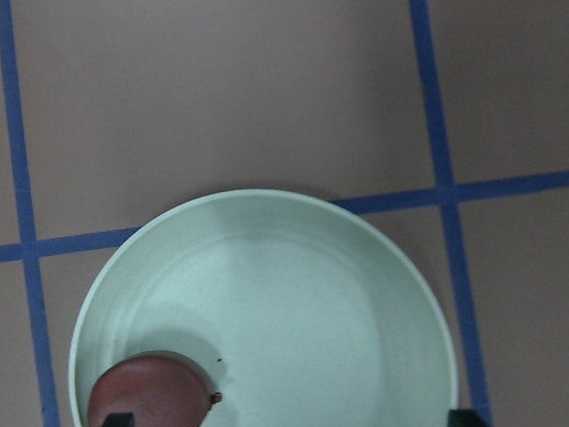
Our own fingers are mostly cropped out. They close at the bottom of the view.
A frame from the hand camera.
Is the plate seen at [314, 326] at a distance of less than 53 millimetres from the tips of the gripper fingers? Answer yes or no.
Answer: No.
